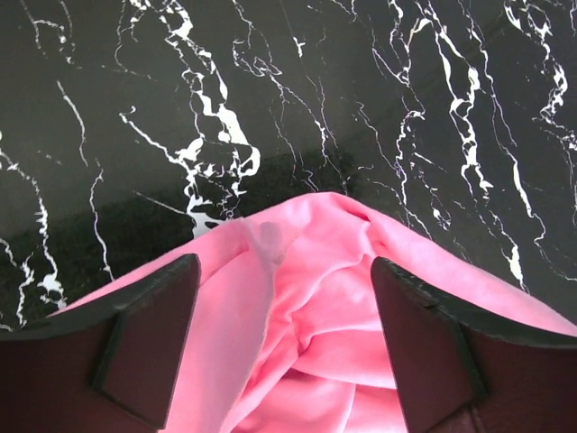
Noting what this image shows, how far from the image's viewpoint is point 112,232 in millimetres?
204

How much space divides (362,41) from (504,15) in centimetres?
16.0

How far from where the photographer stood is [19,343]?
5.8cm

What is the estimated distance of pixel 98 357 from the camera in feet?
0.263

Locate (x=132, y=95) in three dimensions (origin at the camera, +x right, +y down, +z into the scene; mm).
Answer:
(-98, -78, 219)

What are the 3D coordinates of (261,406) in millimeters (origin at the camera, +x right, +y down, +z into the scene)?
(-15, 103, 193)

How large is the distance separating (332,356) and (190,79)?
0.641 feet

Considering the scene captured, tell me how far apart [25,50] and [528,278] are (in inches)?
15.42

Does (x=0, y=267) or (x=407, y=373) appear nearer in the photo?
(x=407, y=373)

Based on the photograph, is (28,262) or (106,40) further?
(106,40)

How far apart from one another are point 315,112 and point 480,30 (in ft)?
0.621

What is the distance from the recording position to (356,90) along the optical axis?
0.873 feet

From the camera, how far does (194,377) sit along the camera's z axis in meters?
0.177

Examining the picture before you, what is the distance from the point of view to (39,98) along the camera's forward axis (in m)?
0.203

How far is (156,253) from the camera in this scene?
20.9 cm

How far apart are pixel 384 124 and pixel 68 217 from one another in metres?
0.223

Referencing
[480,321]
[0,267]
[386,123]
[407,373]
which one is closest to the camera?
[480,321]

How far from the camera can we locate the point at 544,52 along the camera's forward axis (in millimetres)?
334

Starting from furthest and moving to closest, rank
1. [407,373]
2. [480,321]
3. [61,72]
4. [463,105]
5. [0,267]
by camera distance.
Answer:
[463,105]
[61,72]
[0,267]
[407,373]
[480,321]

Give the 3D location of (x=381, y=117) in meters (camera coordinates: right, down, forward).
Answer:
(0.071, -0.078, 0.269)

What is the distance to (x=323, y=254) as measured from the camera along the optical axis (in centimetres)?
21.3

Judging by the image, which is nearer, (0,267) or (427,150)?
(0,267)

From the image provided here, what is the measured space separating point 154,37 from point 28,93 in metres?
0.082
